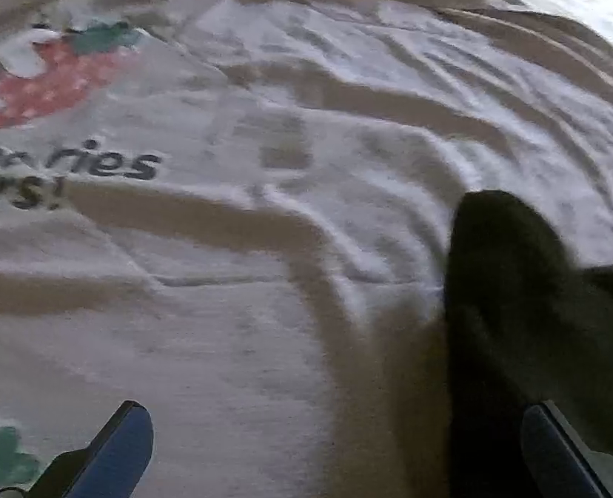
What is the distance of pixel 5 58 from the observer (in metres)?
0.238

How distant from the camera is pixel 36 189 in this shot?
18.6 centimetres

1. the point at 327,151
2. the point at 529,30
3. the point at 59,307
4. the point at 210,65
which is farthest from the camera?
the point at 529,30

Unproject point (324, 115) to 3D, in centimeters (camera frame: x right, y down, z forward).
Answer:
(0.9, -7.4, 24.6)

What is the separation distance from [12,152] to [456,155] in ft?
0.811

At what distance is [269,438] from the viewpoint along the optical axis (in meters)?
0.151

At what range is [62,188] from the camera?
18.8cm

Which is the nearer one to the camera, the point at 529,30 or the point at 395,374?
the point at 395,374

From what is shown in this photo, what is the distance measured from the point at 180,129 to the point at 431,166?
0.445 ft

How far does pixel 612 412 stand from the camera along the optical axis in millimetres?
158

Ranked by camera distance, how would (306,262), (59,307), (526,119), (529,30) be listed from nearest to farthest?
1. (59,307)
2. (306,262)
3. (526,119)
4. (529,30)

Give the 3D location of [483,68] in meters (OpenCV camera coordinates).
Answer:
(0.139, -0.148, 0.327)

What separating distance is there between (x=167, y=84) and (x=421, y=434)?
0.225 metres

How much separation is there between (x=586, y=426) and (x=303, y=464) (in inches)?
4.65

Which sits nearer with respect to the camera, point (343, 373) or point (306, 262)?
point (343, 373)

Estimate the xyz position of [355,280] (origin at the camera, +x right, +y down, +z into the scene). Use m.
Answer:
(0.021, 0.013, 0.194)

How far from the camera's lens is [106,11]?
27.8 cm

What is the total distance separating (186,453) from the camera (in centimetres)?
14.1

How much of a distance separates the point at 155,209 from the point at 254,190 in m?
0.045

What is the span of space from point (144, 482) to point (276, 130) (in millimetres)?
176

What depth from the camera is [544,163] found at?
276mm

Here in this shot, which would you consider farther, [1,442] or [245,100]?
[245,100]

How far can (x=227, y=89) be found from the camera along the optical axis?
0.816ft
